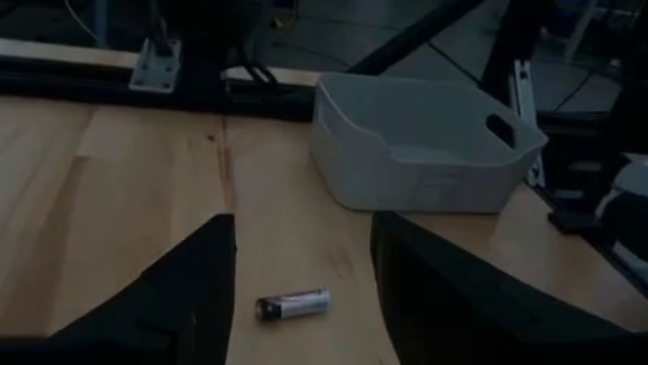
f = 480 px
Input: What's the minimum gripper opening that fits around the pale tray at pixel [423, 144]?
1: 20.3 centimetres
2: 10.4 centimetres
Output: 1
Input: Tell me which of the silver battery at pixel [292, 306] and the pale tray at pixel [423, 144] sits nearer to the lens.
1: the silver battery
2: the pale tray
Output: 1
